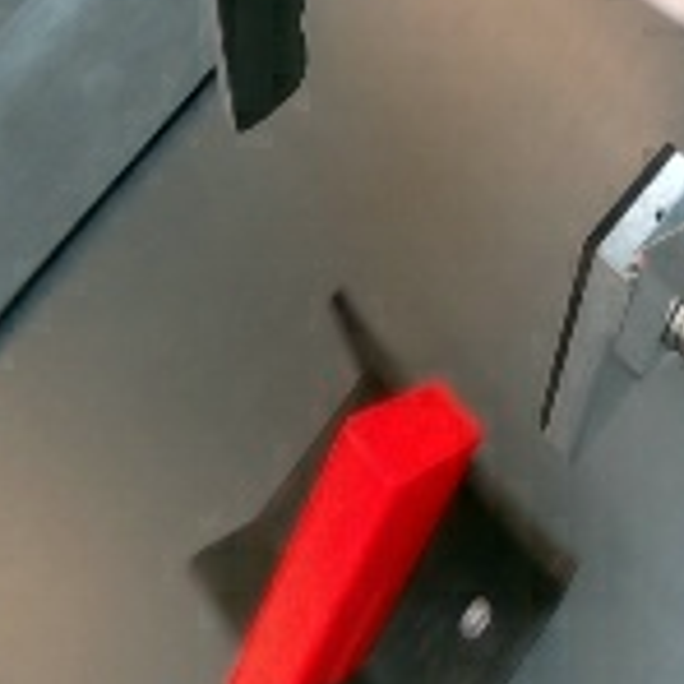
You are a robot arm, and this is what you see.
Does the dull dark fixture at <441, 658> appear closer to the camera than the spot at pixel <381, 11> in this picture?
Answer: Yes
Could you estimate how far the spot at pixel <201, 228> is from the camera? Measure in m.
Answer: 0.399
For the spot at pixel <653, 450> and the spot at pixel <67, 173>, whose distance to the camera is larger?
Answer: spot at pixel <67, 173>
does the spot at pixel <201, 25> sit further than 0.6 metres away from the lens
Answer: No
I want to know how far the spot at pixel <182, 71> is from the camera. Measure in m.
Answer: 0.415
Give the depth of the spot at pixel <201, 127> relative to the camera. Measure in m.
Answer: 0.419
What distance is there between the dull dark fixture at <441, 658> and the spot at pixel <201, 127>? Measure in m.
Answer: 0.256
